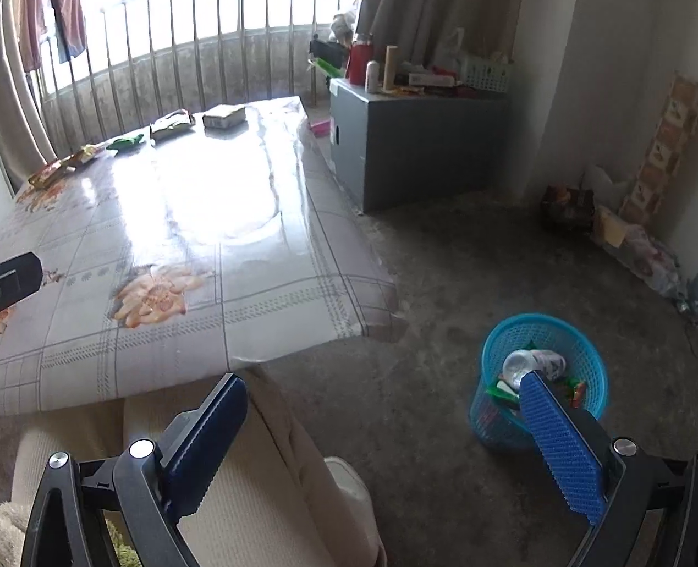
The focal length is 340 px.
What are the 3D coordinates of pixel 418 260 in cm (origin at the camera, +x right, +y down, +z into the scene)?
(20.2, -6.6, 97.6)

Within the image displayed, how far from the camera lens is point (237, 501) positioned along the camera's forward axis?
0.640ft

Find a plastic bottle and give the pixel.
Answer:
(536, 363)

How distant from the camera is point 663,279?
83.2 cm

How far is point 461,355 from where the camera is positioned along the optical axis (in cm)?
75.3

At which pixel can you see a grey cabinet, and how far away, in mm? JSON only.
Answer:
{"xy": [420, 143], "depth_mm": 1021}

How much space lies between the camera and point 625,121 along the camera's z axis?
3.301 ft

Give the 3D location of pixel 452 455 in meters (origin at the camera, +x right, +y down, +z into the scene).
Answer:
(0.200, 0.345, 0.591)

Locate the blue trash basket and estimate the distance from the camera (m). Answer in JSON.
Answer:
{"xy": [591, 358], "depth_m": 0.503}

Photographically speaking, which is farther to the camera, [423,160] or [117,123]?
[117,123]

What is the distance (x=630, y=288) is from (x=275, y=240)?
1.20 m

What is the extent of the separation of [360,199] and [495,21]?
935 millimetres

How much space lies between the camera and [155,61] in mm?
1513

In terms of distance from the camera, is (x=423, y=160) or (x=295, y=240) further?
(x=423, y=160)

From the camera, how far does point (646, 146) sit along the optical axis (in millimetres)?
969

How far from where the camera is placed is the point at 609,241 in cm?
93.0

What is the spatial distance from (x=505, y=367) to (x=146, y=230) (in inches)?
21.25

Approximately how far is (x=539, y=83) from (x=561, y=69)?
0.12 metres

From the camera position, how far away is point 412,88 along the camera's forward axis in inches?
38.09
